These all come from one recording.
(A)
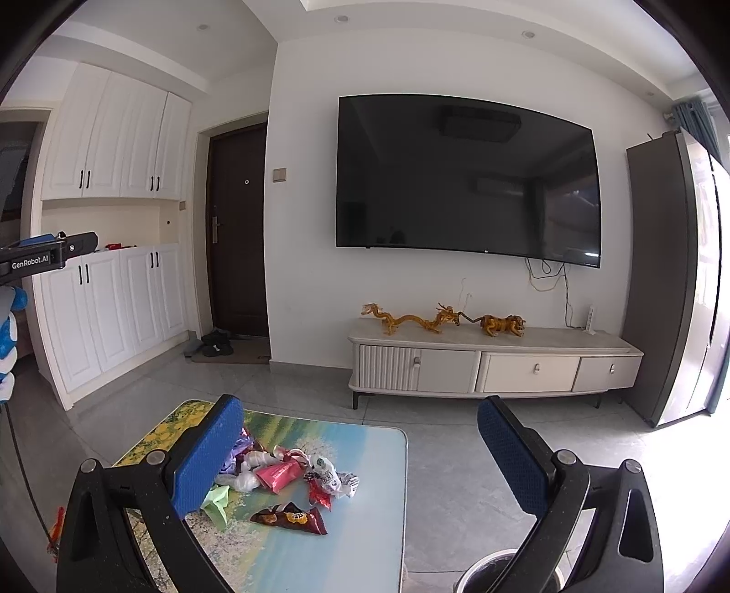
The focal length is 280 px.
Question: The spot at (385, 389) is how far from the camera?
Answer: about 137 centimetres

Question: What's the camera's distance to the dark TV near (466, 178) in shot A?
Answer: about 124 centimetres

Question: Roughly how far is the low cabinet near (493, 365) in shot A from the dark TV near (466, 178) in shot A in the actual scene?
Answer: about 95 centimetres

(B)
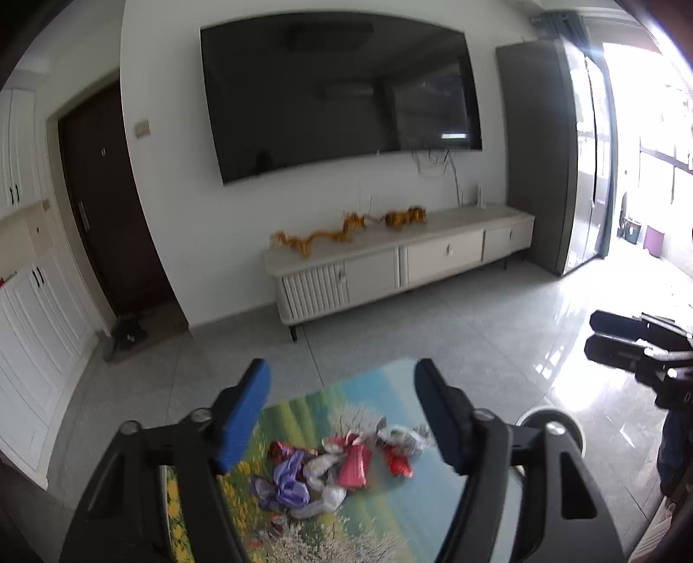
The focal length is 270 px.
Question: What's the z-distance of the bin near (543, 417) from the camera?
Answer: about 54 centimetres

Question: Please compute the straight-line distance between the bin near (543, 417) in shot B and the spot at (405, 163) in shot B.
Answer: about 141 centimetres

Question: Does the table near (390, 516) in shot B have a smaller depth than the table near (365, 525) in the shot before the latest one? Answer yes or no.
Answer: yes

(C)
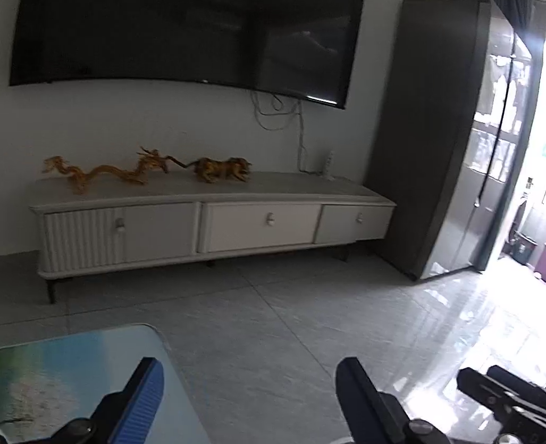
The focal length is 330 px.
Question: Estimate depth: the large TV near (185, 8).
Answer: about 107 centimetres

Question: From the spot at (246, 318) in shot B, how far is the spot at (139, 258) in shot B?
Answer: about 115 centimetres

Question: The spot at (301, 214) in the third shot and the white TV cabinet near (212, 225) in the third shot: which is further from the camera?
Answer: the spot at (301, 214) in the third shot

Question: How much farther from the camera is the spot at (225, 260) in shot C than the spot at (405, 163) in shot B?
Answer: 22 centimetres

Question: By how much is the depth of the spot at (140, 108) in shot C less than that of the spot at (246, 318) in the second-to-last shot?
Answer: 33 centimetres

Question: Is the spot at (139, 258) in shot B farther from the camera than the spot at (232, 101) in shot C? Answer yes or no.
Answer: yes

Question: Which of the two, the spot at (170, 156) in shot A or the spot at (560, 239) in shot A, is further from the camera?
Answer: the spot at (170, 156) in shot A

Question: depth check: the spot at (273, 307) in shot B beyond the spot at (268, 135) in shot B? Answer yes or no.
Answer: yes

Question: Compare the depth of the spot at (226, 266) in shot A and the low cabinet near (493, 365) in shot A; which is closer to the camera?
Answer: the low cabinet near (493, 365) in shot A

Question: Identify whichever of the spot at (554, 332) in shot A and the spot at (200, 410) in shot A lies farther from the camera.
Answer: the spot at (554, 332) in shot A

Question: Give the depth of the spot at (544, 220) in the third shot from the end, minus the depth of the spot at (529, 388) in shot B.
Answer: 36 centimetres

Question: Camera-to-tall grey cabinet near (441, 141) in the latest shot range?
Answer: about 161 centimetres

